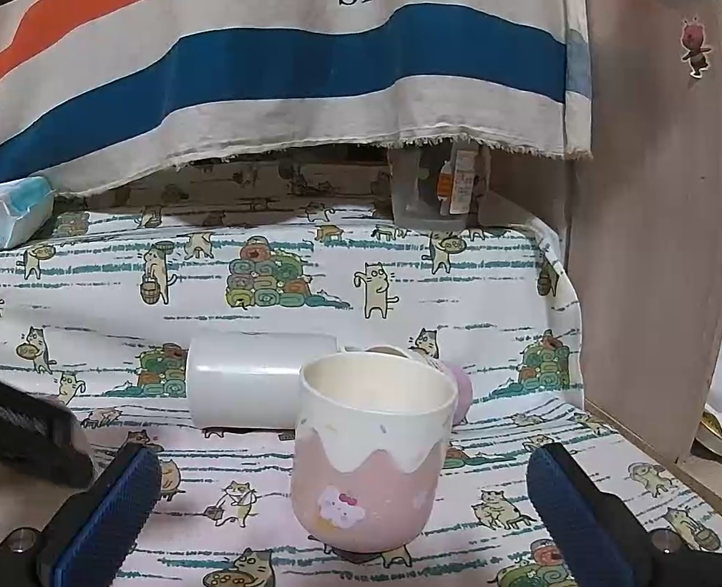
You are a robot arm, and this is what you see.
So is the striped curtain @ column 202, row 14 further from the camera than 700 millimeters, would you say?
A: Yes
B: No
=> B
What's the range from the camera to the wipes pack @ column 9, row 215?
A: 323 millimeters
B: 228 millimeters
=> A
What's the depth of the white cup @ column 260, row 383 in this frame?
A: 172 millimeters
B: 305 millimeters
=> B
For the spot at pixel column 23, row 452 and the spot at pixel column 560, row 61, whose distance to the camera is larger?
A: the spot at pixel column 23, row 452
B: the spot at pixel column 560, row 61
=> B
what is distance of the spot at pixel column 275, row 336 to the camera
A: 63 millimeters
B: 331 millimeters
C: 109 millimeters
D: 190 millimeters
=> B
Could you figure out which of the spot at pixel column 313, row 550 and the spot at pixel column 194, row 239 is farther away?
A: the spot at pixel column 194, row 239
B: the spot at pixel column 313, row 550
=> A
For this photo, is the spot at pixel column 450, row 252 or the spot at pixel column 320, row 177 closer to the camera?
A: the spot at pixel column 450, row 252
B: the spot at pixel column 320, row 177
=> A
